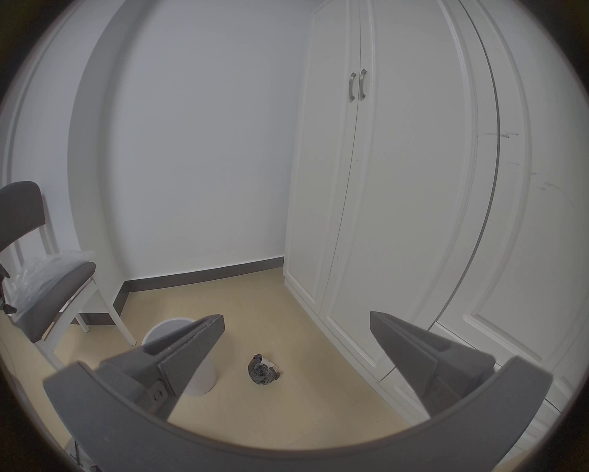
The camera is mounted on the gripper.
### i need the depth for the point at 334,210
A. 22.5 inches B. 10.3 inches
A

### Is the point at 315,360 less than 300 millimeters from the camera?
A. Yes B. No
B

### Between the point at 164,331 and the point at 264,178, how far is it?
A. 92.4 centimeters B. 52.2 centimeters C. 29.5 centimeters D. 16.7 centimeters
A

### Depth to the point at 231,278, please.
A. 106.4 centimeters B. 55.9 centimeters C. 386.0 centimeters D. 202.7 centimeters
A

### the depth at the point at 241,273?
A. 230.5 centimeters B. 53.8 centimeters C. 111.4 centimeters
C

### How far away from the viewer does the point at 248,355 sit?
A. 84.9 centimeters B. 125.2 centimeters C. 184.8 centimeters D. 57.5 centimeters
D

